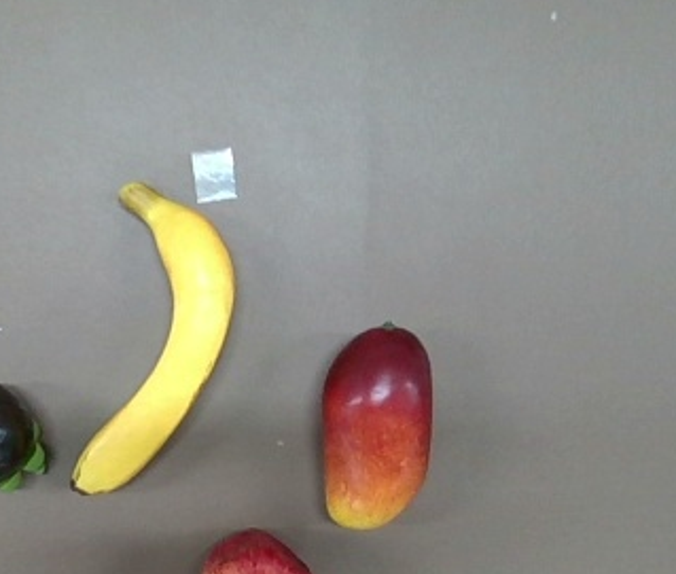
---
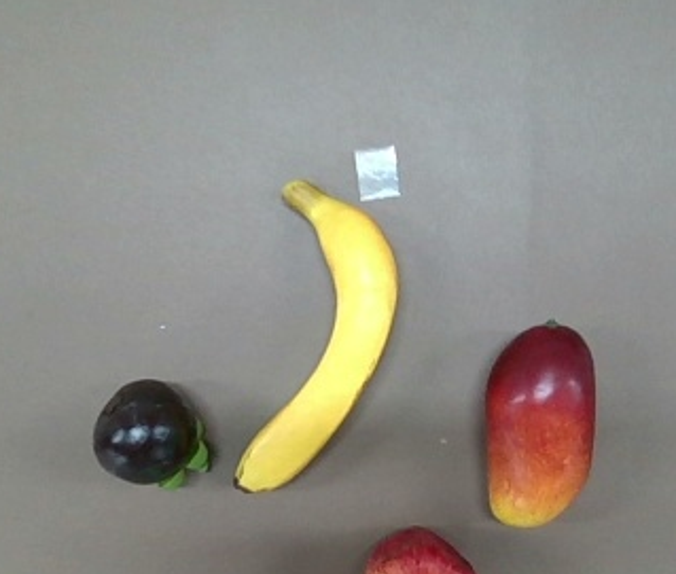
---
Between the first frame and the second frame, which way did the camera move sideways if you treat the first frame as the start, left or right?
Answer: left
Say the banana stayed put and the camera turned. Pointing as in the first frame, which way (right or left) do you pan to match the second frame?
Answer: left
